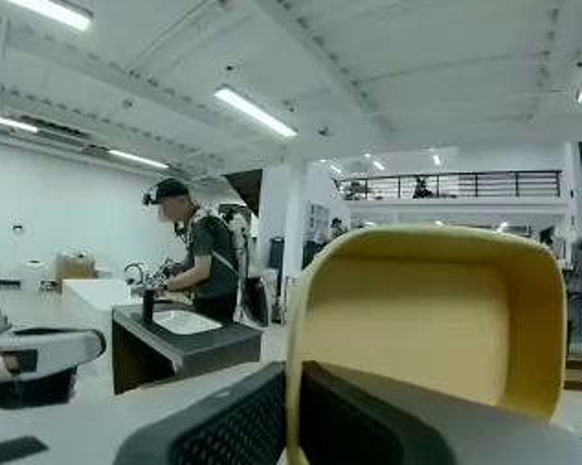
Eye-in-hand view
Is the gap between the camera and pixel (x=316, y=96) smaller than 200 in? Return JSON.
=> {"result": true}
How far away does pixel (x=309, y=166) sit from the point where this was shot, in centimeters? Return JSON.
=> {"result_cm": 480.4}
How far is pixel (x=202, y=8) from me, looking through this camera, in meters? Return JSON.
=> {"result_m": 1.682}
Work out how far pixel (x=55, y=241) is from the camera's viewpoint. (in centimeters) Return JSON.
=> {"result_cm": 429.6}
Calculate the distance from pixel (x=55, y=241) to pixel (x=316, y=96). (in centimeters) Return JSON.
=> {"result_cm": 516.3}
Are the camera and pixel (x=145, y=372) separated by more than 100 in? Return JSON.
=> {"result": false}
